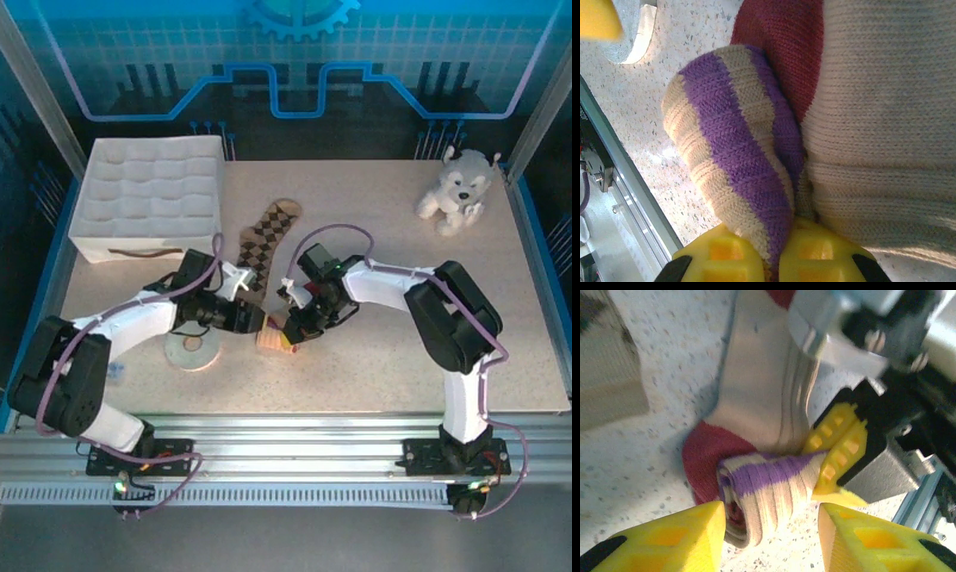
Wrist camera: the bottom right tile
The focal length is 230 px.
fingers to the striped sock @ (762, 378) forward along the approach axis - 10.2 cm
